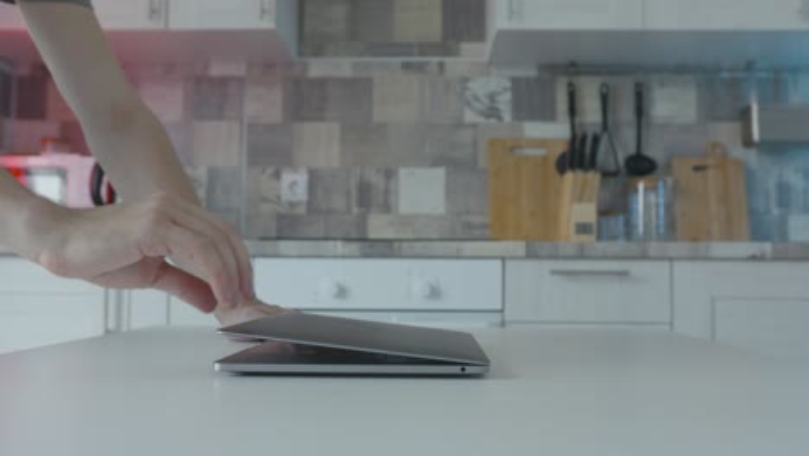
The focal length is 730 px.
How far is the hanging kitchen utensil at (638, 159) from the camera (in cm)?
231.4
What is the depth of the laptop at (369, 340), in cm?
51.6
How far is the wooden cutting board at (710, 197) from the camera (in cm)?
225.0
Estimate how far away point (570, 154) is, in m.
2.28
